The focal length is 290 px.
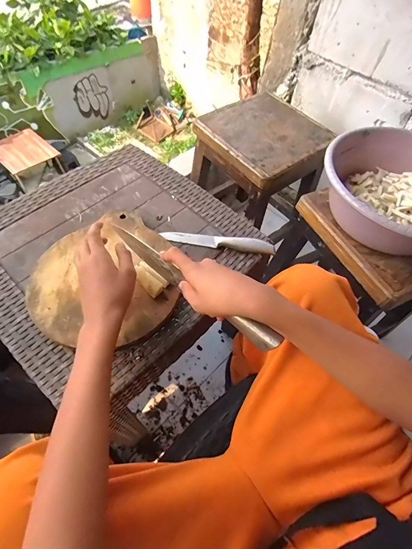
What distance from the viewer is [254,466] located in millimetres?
370

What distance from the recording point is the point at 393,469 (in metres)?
0.362

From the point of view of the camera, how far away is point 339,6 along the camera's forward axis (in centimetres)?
78.4

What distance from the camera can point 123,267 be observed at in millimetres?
398

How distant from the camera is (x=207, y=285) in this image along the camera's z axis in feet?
1.148

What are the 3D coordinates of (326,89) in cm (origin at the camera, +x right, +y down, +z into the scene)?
(38.9, -59.7, 93.1)

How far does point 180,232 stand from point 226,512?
42.4 centimetres

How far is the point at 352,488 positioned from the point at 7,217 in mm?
713

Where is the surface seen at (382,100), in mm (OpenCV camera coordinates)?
(512, -504, 834)

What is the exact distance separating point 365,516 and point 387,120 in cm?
95.8

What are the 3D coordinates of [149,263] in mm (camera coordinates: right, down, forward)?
(-91, -18, 462)

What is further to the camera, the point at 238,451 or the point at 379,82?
the point at 379,82

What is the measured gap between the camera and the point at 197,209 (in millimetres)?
595

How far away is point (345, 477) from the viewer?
364 mm

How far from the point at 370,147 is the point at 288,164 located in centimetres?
17.2

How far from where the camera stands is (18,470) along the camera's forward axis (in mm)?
293

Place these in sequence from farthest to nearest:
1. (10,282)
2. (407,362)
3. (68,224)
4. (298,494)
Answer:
1. (68,224)
2. (10,282)
3. (298,494)
4. (407,362)

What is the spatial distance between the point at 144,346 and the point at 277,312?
21.3 cm

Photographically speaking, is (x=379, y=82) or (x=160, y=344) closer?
(x=160, y=344)

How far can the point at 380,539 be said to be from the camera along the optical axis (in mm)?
291

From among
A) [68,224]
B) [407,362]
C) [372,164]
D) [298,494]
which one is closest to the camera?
[407,362]

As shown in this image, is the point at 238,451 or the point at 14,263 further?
the point at 14,263

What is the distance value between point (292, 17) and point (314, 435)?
3.653 ft
